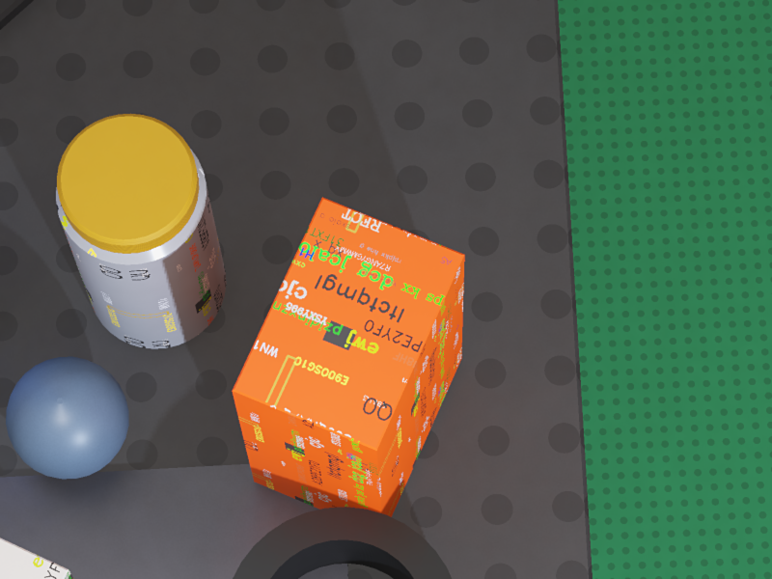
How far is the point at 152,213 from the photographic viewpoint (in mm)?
1233

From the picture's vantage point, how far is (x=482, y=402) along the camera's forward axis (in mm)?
1361

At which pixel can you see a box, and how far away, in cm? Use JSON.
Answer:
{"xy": [351, 362], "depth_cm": 120.4}

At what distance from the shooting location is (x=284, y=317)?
1.21 m

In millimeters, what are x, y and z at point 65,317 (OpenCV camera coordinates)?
(-154, 13, 1378)

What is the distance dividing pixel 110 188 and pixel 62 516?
18.7 centimetres

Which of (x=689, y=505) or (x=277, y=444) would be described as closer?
(x=277, y=444)

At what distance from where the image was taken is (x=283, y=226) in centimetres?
139.0

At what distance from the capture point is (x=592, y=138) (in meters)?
2.30

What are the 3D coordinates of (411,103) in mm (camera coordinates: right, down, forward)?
(13, -91, 1409)

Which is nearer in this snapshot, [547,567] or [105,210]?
[105,210]

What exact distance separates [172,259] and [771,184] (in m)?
1.10

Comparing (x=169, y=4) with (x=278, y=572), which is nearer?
(x=278, y=572)

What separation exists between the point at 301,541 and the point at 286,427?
0.09 metres

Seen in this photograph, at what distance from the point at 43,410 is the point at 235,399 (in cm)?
12.8

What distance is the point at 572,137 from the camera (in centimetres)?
229.9

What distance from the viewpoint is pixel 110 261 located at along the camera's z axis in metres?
1.25

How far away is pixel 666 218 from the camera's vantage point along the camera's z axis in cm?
227.6
